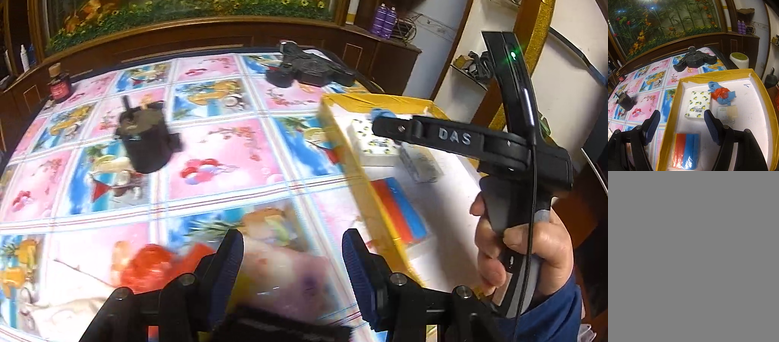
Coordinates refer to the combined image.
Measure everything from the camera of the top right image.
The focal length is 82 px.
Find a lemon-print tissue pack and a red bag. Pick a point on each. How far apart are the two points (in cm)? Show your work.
Lemon-print tissue pack: pixel (697, 105), depth ≈ 17.8 cm
Red bag: pixel (721, 94), depth ≈ 16.9 cm
Offset across the image ≈ 6.0 cm
Depth offset = 17.8 − 16.9 = 0.9 cm
Straight-line distance = √(offset across the image² + depth offset²) = √(6.0² + 0.9²) = 6.1 cm
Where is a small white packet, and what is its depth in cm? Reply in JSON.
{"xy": [725, 113], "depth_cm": 14.6}
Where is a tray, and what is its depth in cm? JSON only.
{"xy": [667, 128], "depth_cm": 15.3}
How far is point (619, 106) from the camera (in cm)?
32.1
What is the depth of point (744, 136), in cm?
5.4
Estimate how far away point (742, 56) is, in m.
0.74
